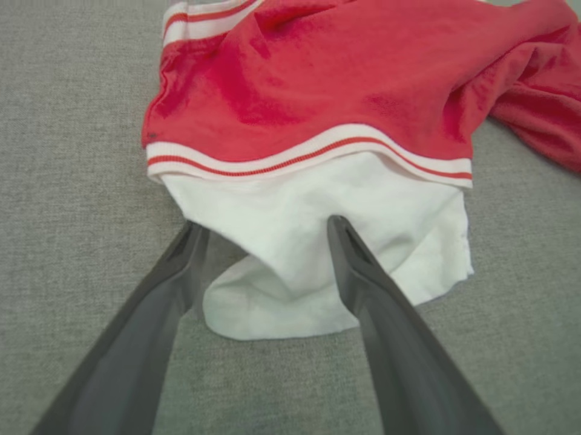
Question: How far into the scene is the surface at (512,332), counting from the camera? [inches]
Answer: Roughly 5.8 inches.

Question: How far into the scene is the surface at (361,32), counting from the camera? [inches]
Answer: Roughly 7.0 inches.

Question: How far into the scene is the surface at (341,164), counting from the camera? [inches]
Answer: Roughly 5.0 inches.

Question: How far into the scene is the surface at (17,138), counting from the camera? [inches]
Answer: Roughly 4.9 inches.

Question: How far into the scene is the surface at (135,113), counting from the camera? [inches]
Answer: Roughly 5.7 inches.

Question: How far into the scene is the surface at (3,156), counting from the camera? [inches]
Answer: Roughly 4.7 inches.

Question: What is the depth value of the surface at (9,61)? [inches]
Answer: Roughly 5.7 inches.

